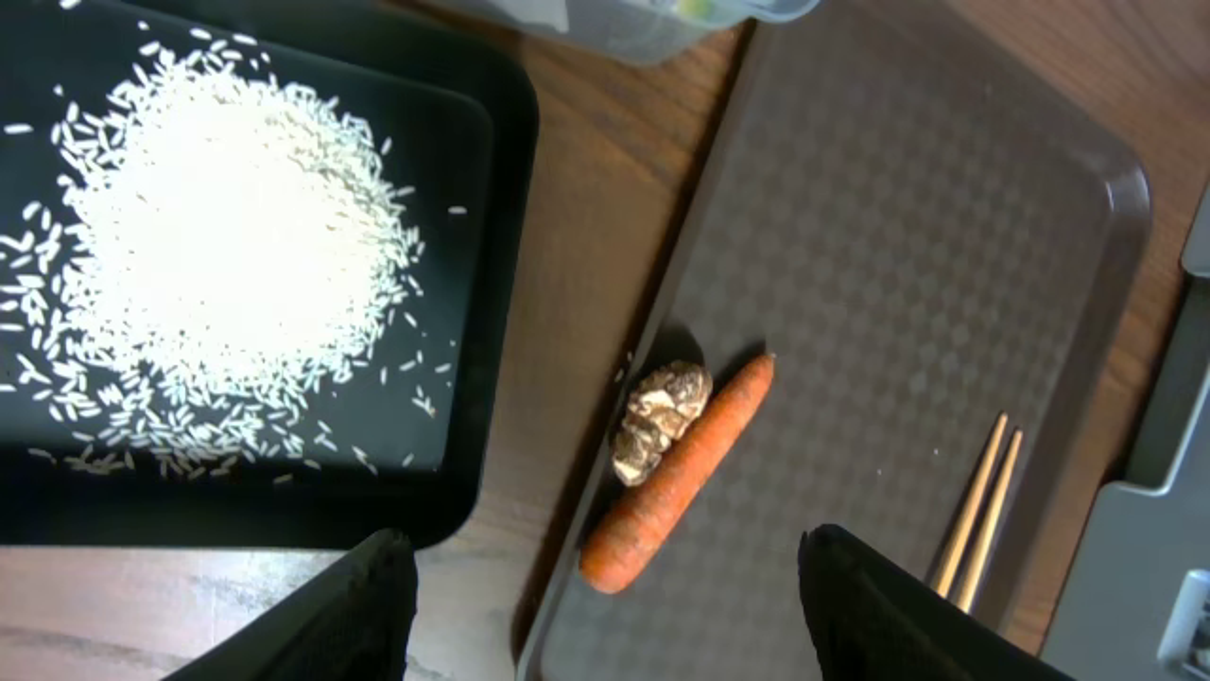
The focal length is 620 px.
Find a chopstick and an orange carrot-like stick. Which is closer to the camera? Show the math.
Chopstick: at (959, 540), depth ≈ 37.0 cm
Orange carrot-like stick: at (628, 538), depth ≈ 26.7 cm
Depths: 26.7 < 37.0
Closer: orange carrot-like stick
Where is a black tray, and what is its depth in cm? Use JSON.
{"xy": [439, 91], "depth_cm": 24.5}
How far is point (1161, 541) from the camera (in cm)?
37.8
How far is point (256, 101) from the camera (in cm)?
22.4
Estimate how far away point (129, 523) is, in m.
0.213
